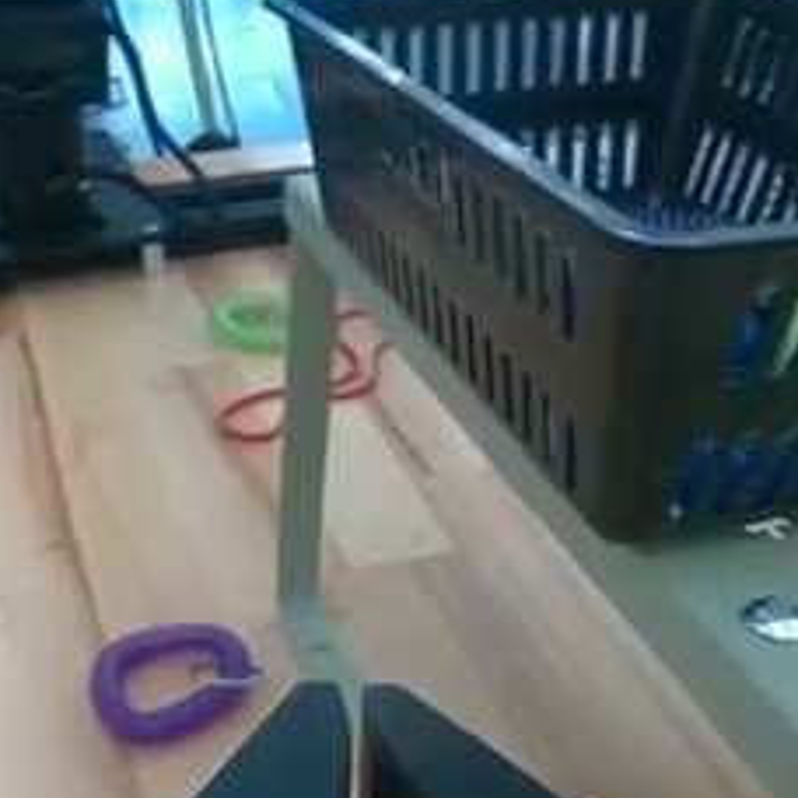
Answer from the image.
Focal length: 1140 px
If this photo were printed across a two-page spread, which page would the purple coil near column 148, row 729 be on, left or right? Left
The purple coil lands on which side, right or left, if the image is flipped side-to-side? Right
